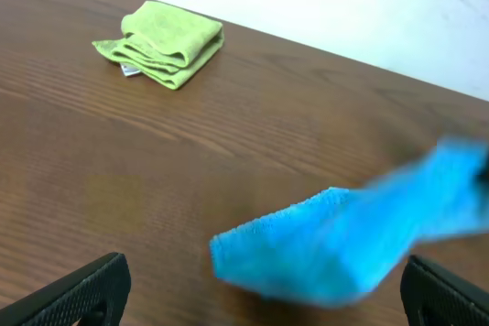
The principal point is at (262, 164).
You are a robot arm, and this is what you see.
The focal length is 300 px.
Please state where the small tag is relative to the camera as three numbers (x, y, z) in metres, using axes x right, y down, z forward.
(-0.165, -0.116, 0.366)
